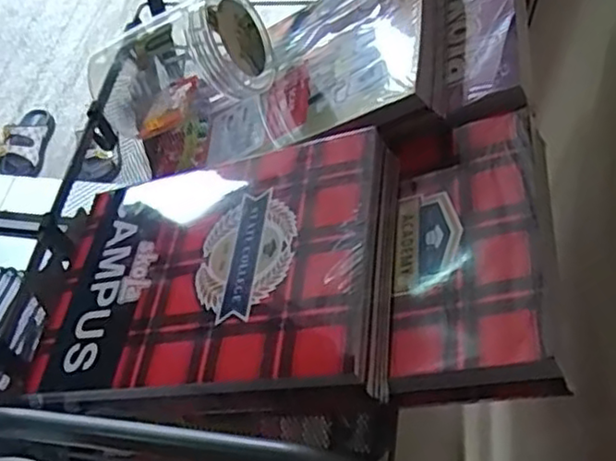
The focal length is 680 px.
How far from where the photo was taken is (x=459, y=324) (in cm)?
36.6

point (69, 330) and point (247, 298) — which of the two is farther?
point (69, 330)

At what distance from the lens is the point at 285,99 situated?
1.695 ft

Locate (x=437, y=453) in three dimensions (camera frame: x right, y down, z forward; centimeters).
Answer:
(20.7, 35.7, 109.1)

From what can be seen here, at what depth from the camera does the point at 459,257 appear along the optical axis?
386 mm

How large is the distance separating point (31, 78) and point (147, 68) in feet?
4.122

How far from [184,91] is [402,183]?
0.234 meters

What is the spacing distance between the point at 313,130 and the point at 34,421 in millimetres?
256

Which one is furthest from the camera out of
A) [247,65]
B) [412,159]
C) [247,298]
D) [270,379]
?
[247,65]

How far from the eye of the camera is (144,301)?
43.6 cm

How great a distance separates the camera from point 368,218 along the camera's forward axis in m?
0.398

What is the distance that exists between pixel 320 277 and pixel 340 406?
0.237 feet

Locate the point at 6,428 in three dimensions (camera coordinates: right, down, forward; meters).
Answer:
(-0.164, 0.108, 0.362)

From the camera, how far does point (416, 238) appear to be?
1.343 feet

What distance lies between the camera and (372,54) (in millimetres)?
472

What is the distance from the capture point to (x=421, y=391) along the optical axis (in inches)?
14.39

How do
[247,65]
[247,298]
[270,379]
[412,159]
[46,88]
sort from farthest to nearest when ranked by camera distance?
[46,88] → [247,65] → [412,159] → [247,298] → [270,379]

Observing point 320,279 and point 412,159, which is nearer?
point 320,279

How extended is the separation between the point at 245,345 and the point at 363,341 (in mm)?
68

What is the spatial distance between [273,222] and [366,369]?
118 mm

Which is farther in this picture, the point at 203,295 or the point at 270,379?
the point at 203,295

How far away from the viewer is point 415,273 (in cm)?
39.9

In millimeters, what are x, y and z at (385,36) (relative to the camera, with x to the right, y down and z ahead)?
(53, -134, 468)
